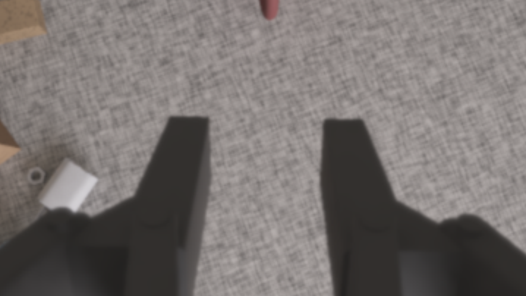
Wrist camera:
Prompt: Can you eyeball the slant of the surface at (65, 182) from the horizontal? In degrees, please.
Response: about 2 deg

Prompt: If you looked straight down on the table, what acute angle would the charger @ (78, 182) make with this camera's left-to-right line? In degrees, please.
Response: about 57 deg

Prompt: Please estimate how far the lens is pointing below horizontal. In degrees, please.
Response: about 85 deg

